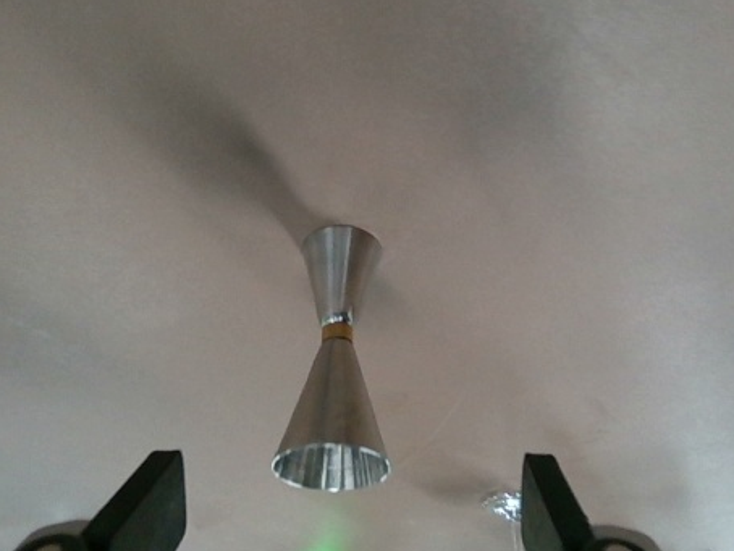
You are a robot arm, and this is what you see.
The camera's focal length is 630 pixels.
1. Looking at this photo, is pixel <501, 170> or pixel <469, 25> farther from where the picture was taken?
pixel <501, 170>
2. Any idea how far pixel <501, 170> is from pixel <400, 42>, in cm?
8.0cm
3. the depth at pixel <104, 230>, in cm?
31.3cm
